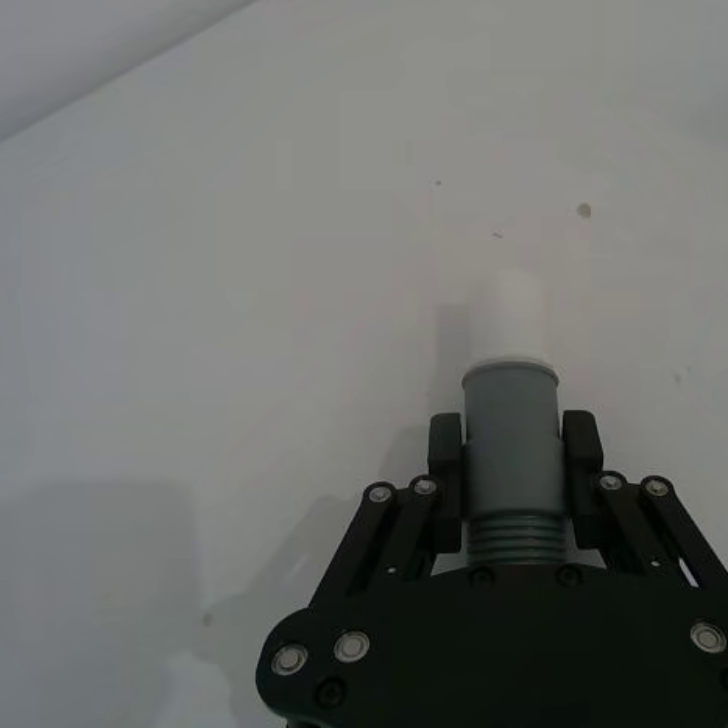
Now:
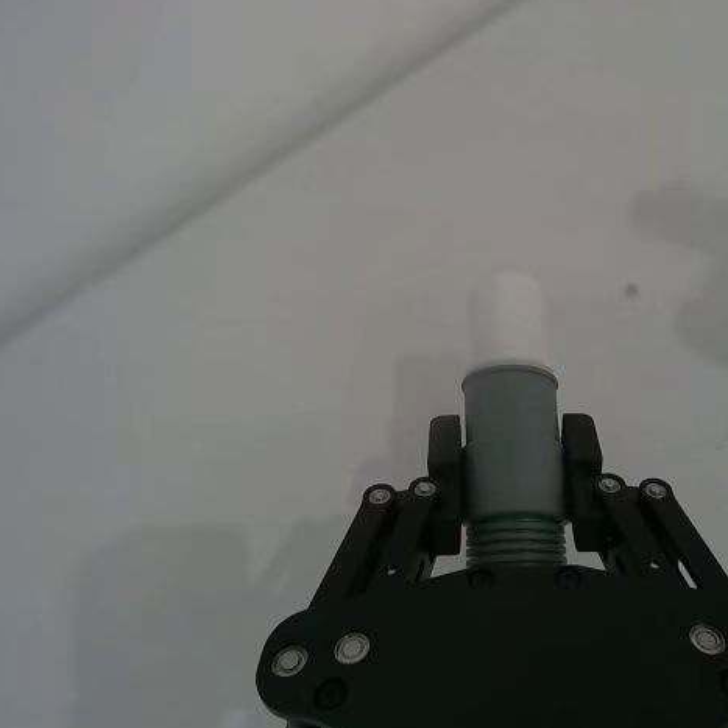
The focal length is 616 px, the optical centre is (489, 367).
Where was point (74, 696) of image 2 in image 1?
out of view
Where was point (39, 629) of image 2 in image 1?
out of view
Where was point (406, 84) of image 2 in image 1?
out of view
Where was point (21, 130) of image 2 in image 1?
out of view
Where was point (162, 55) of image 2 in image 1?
out of view
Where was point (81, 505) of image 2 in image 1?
out of view
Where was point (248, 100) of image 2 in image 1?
out of view
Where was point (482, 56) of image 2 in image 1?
out of view
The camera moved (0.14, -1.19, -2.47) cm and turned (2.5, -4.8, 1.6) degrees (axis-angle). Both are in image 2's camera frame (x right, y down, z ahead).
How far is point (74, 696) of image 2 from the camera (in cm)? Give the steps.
Match in image 1: out of view, so can't triangulate
Depth ≈ 15.7 cm
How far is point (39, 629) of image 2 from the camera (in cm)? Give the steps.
Match in image 1: out of view, so can't triangulate
Depth ≈ 16.3 cm
